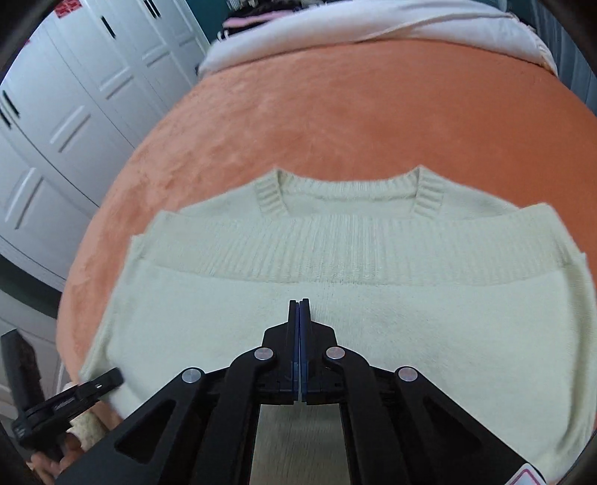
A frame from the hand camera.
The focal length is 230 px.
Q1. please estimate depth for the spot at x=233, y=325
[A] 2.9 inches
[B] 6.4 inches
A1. [B] 6.4 inches

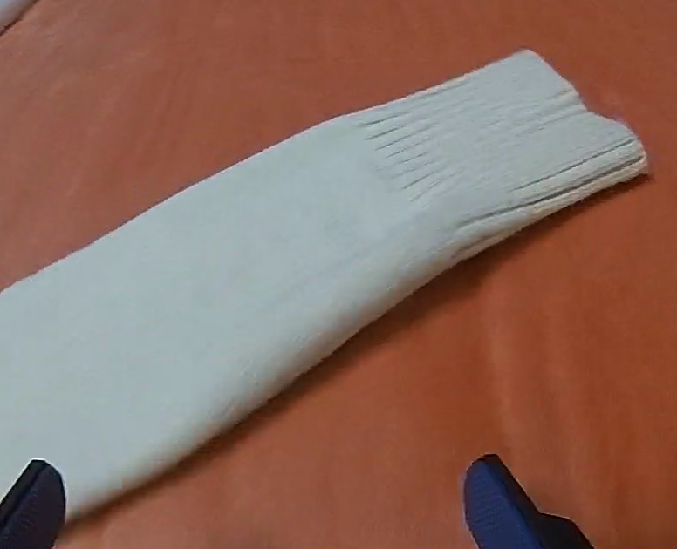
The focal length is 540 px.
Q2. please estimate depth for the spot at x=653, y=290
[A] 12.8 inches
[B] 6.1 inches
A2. [B] 6.1 inches

